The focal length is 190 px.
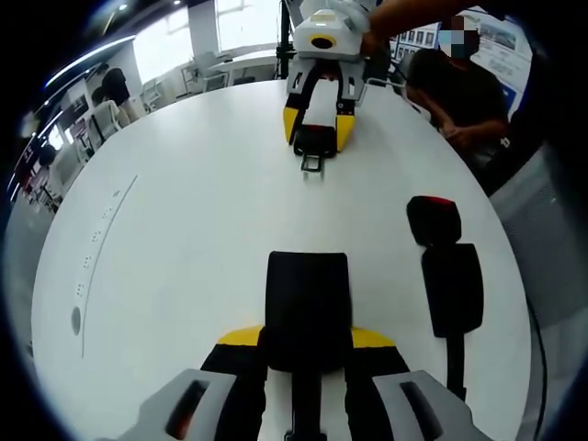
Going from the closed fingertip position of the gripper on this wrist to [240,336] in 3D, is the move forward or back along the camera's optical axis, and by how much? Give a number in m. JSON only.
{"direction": "back", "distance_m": 0.029}

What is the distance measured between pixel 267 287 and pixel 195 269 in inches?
3.21

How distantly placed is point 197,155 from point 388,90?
551 millimetres

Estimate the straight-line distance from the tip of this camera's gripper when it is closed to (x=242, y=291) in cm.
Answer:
5.7

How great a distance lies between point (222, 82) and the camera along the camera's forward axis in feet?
4.83

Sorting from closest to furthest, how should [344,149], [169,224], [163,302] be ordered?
[163,302] → [169,224] → [344,149]

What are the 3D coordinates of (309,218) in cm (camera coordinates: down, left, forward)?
(-1.5, -0.6, 17.4)

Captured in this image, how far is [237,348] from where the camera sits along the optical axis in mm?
75

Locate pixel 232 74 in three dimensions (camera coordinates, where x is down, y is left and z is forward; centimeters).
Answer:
(-153.4, 67.1, 130.3)

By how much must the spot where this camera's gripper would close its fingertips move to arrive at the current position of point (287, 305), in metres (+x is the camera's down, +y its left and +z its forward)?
(-0.020, 0.012, -0.014)

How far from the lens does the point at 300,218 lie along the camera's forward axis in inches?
6.82

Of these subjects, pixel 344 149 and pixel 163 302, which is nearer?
pixel 163 302

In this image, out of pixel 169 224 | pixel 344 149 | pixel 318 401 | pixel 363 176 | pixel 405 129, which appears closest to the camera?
pixel 318 401

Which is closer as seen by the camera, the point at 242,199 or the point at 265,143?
the point at 242,199

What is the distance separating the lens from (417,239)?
156 mm

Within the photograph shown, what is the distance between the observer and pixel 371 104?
0.33 metres

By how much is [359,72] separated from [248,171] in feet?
0.62

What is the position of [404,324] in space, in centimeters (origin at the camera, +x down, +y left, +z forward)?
(6.9, -7.8, 12.3)

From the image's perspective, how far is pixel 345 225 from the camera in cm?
16.9

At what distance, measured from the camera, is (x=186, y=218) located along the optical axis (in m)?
0.17

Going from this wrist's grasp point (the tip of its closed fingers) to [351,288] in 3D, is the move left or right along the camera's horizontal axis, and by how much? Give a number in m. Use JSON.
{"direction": "right", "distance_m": 0.033}

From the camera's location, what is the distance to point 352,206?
0.592 feet

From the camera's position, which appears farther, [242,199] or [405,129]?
[405,129]

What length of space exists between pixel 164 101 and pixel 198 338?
4353 mm

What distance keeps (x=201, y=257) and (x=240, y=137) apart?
0.19m

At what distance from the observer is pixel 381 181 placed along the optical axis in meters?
0.20

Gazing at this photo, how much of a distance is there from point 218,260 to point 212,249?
13 mm
